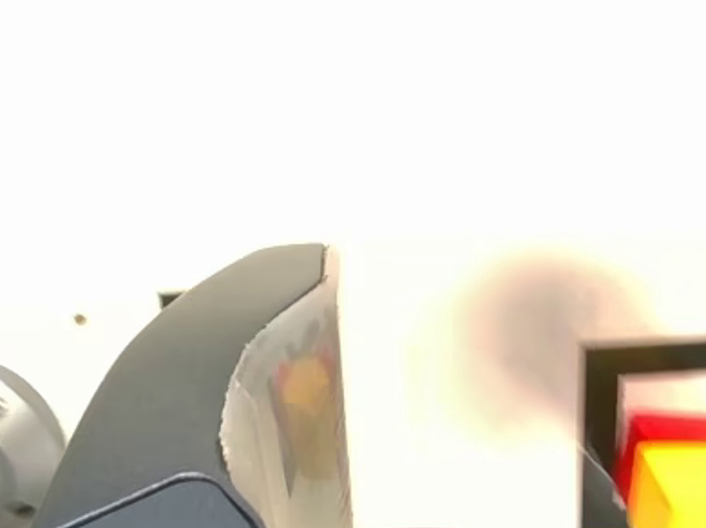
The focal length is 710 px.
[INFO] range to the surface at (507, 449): 336 millimeters
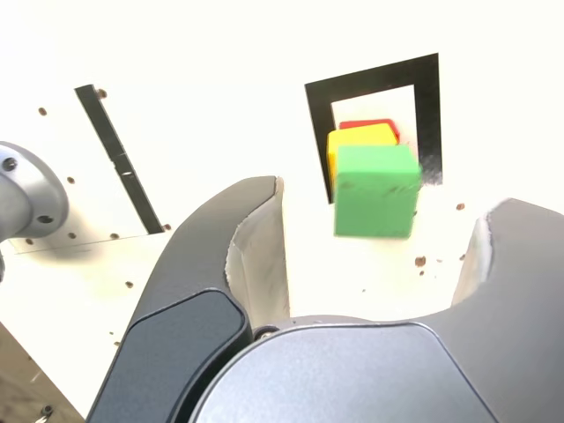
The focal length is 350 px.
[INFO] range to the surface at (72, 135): 311 millimeters
